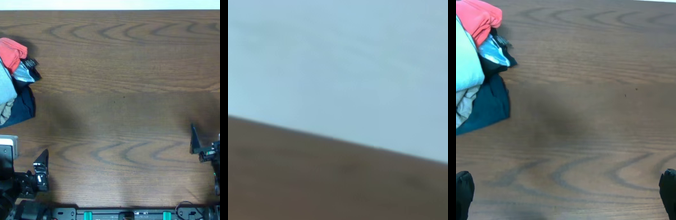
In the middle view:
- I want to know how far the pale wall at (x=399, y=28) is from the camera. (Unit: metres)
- Around 0.554 m.
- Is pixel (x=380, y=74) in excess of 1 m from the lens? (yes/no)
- No
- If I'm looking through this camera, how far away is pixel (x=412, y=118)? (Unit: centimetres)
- Pixel (x=412, y=118) sits about 59.1 cm away.
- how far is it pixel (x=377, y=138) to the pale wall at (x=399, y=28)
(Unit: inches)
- My estimate is 6.1 in.
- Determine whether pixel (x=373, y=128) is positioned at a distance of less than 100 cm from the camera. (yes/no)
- Yes
